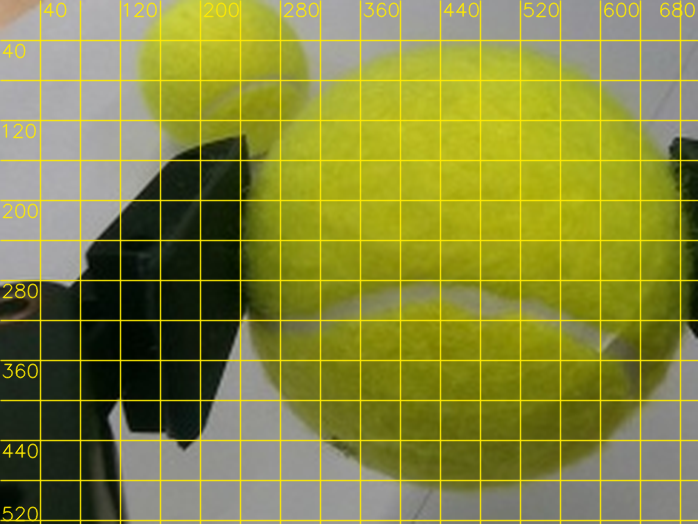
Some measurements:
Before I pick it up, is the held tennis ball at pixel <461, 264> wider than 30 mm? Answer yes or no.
Yes.
